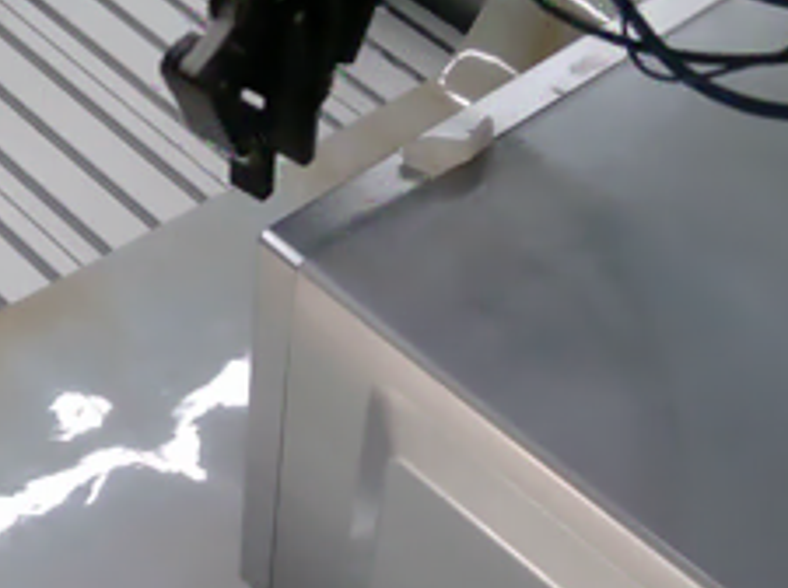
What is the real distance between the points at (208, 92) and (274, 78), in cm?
4.1
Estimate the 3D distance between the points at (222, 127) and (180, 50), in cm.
4.1
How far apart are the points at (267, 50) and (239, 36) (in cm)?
1.8
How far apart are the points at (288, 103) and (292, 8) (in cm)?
8.6
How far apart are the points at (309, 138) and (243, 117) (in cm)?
7.2
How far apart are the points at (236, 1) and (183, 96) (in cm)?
4.6
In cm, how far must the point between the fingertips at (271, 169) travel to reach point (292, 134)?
1.9
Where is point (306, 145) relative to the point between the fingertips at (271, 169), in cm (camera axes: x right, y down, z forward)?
1.6, -1.1, -0.3
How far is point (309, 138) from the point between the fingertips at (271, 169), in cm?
2.3
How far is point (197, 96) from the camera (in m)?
0.665
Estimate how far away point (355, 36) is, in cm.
72.1
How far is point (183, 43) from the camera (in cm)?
64.7
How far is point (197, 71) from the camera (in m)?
0.645
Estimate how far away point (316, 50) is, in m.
0.705
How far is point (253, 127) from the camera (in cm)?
70.0
